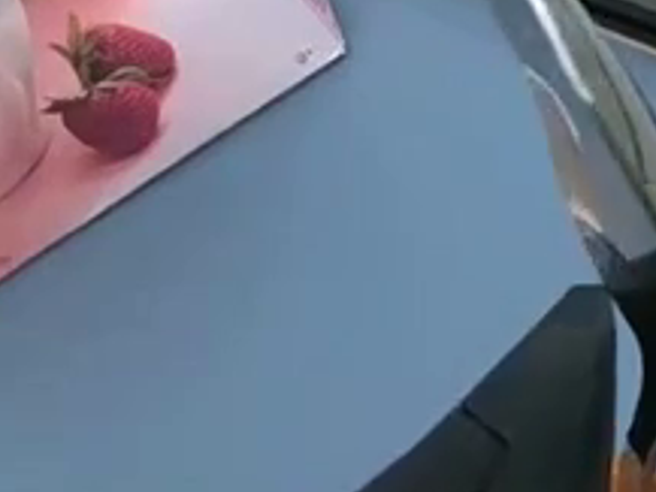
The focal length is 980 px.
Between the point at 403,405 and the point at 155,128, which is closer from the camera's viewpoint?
the point at 403,405

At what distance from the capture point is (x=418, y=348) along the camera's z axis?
10.43 inches

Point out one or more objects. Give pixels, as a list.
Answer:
- silver spoon (594, 179)

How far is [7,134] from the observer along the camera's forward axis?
31.5 centimetres

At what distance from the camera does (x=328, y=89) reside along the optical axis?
1.067ft

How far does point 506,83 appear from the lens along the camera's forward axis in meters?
0.288

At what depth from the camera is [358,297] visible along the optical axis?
0.284 meters

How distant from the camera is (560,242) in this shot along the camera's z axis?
0.838ft

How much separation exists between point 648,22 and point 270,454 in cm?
15.8

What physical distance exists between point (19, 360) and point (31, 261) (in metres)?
0.038

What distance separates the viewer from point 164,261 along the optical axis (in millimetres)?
329

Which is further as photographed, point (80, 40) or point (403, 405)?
point (80, 40)

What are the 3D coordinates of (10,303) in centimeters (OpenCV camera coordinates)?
(-10.2, 1.8, 35.8)

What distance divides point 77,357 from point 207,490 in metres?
0.073

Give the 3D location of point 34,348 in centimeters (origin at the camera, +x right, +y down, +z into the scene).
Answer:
(-8.9, 3.1, 34.0)

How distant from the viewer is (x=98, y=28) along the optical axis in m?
0.297

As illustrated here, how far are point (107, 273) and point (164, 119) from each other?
54 mm
